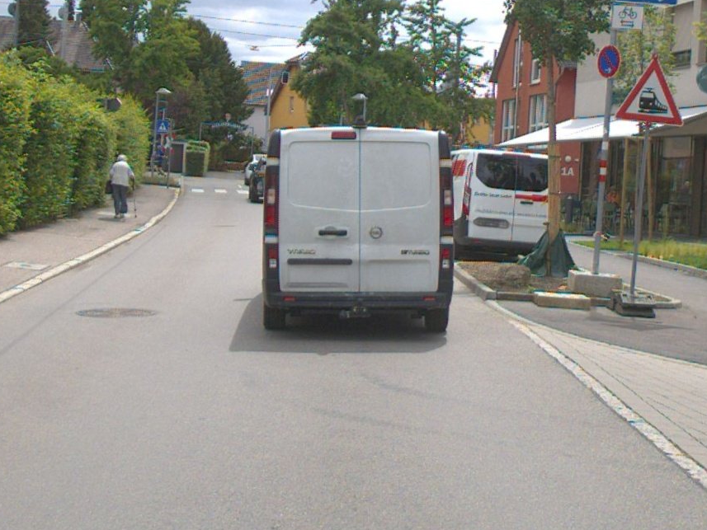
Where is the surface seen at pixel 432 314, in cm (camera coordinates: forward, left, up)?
(1319, -78, -47)

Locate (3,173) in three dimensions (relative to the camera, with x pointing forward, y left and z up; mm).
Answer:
(21932, 5706, 1436)

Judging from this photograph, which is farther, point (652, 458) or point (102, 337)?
point (102, 337)

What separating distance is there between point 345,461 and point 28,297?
29.7ft

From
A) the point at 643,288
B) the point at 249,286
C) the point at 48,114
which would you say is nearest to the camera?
the point at 249,286

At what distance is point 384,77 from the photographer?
187 ft

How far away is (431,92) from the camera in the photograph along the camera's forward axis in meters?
74.9

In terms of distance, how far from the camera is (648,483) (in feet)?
22.5

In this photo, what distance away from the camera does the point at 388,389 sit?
9.82 meters

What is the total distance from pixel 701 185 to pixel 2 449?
101ft

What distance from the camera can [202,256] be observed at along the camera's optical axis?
22.6 meters

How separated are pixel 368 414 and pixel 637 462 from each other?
2.05 meters

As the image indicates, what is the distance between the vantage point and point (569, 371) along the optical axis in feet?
35.4

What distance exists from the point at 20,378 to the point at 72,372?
0.43m

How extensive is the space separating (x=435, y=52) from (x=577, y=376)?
6465 cm

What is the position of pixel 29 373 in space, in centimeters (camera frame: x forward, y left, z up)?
(1047, 251, -80)

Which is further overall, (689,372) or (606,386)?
(689,372)

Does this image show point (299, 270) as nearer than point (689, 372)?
No

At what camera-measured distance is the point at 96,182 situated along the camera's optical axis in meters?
34.5

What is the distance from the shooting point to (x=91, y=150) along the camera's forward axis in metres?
32.7

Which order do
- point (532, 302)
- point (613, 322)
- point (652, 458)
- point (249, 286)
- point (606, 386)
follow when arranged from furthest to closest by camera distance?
point (249, 286)
point (532, 302)
point (613, 322)
point (606, 386)
point (652, 458)

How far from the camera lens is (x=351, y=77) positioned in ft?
183

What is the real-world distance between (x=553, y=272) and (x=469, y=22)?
56275 millimetres
